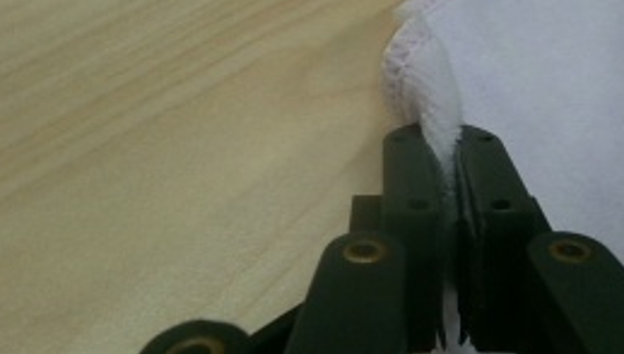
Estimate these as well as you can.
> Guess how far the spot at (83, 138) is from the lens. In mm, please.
115
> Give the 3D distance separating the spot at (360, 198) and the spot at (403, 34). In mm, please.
53
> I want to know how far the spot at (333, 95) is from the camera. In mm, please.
125
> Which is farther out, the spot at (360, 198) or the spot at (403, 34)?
spot at (403, 34)
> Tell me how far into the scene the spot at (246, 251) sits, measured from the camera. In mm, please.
109
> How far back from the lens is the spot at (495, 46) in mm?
126
